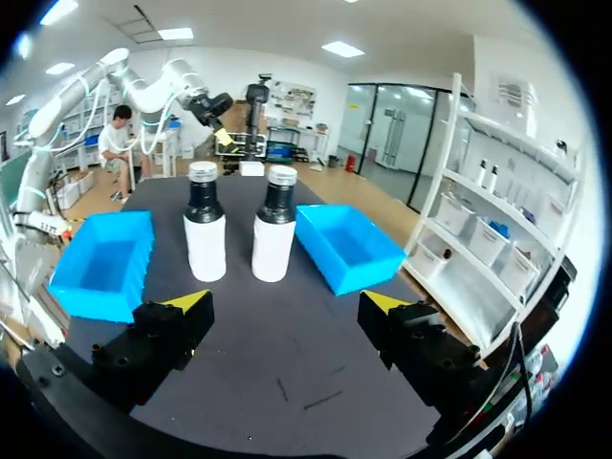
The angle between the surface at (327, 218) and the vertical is 7 deg.
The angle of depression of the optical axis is 31 deg.
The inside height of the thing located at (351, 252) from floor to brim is 6.9 centimetres.
